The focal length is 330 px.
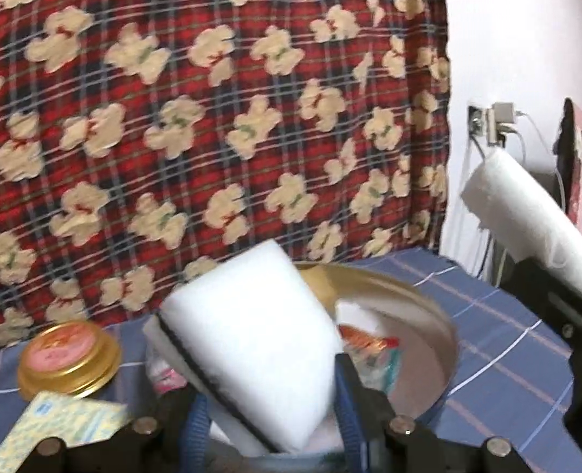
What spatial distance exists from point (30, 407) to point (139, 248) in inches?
9.71

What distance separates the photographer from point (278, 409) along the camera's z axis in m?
0.084

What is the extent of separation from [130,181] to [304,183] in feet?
0.785

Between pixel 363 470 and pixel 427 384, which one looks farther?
pixel 427 384

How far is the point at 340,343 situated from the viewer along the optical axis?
118 mm

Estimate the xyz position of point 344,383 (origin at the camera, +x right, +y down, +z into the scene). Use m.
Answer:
(0.018, 0.046, 0.096)

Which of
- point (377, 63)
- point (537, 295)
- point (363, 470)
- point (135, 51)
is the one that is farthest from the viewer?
point (377, 63)

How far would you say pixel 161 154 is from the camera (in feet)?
1.203

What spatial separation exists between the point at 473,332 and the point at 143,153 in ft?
1.485

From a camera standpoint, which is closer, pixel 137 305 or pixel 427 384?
pixel 427 384

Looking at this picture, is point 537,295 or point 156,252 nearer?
point 537,295

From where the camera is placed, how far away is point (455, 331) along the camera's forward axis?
24.7 cm

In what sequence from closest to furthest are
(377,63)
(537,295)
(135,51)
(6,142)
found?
(537,295), (6,142), (135,51), (377,63)

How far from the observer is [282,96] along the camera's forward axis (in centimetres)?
42.6

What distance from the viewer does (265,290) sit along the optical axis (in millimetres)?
105

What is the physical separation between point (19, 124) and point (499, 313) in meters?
0.638

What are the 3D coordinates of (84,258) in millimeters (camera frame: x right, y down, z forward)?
(-251, 20, 347)

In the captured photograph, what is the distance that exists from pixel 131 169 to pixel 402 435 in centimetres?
37.7

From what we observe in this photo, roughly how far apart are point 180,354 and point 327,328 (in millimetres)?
53

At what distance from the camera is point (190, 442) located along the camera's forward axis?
71mm

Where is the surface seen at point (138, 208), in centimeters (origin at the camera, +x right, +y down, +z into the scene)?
(-18.4, -3.8, 37.1)

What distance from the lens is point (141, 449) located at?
60mm

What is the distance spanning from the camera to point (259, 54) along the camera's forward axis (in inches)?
15.52
